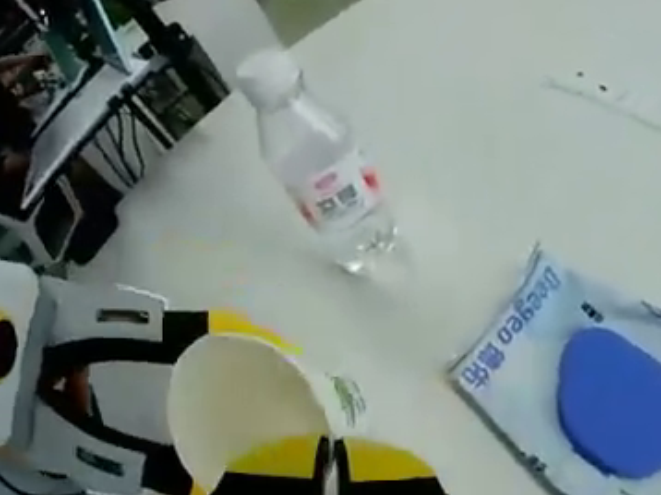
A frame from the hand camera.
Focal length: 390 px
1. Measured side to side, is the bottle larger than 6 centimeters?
No.
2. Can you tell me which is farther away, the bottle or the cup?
bottle
